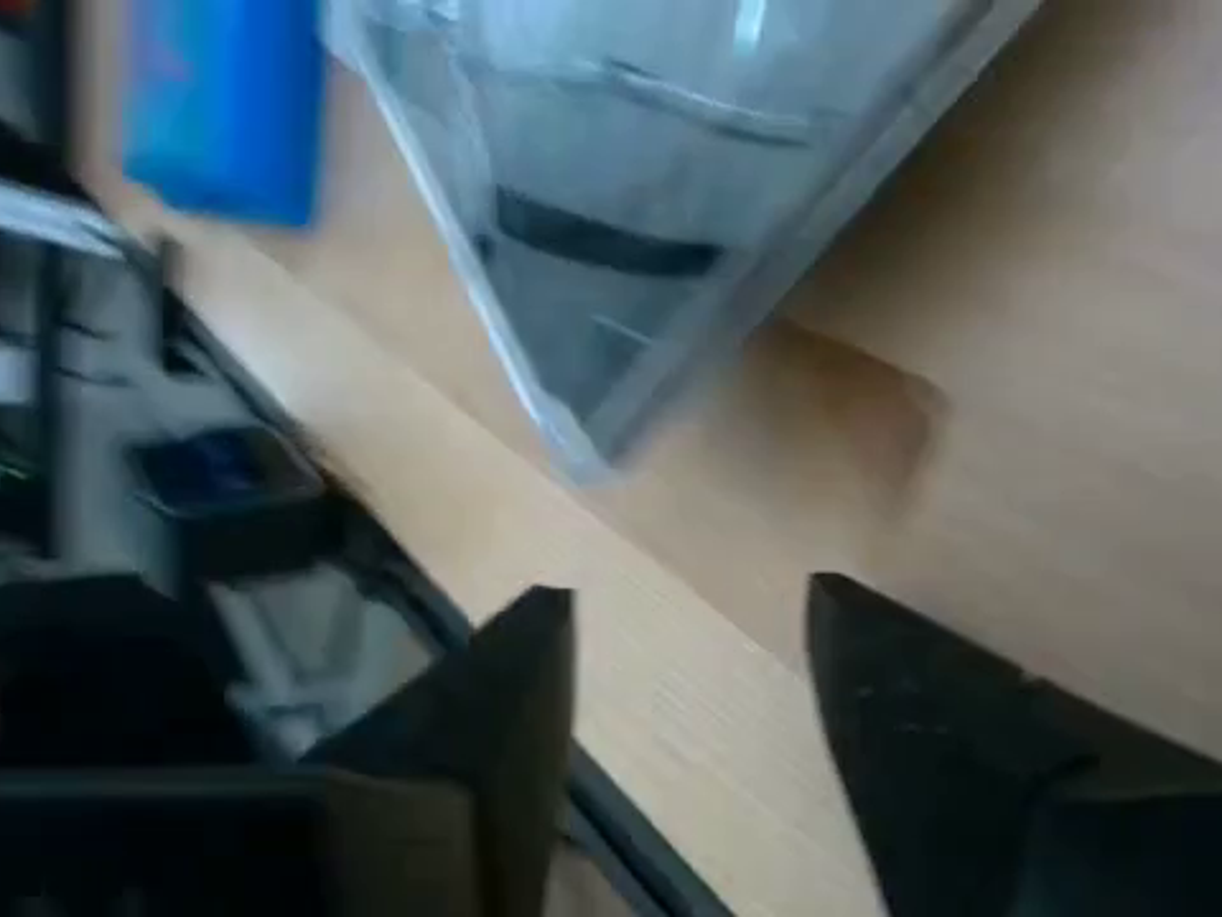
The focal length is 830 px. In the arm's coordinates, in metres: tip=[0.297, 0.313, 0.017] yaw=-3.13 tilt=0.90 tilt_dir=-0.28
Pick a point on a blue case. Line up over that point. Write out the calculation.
Blue case: pixel (222, 67)
Going straight down, the gripper lands at: (806, 572)
Offset right in the image ~ -0.190 m
Offset up in the image ~ 0.113 m
Image right, in the arm's axes = (cos(yaw), sin(yaw)) = (cos(-3.13), sin(-3.13)) = (-1.000, -0.012)
Image up, in the arm's axes = (-sin(yaw), cos(yaw)) = (0.012, -1.000)
Move = offset right * image right + offset up * image up = -0.190 * (-1.000, -0.012) + 0.113 * (0.012, -1.000) = (0.191, -0.111) m
Target = tip + move = (0.297, 0.313) + (0.191, -0.111) = (0.488, 0.202) m
Length of the move = sqrt(0.191**2 + (-0.111)**2) = 0.221 m
Lined up before moving (within 0.02 m)? 0.221 >= 0.02, so no
